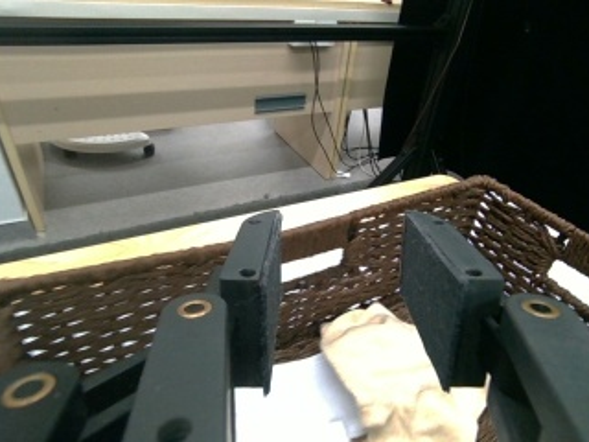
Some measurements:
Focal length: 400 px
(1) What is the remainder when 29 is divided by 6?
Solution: The remainder is 5.
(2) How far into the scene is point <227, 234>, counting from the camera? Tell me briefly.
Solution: Point <227, 234> sits about 46.5 cm away.
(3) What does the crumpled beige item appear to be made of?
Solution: It appears to be made of soft fabric.
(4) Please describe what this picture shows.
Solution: The picture shows the dark jaws of a gripper above a brown woven basket holding a crumpled beige cloth-like item and something white, with desks and cables in the background.
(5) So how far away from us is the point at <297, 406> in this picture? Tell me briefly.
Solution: It's 25.0 cm away.
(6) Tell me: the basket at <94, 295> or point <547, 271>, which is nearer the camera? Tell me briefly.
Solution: I'd say the basket at <94, 295>.
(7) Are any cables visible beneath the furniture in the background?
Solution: Yes, there are.
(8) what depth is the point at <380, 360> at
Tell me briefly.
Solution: It's roughly 28.1 cm from the lens.
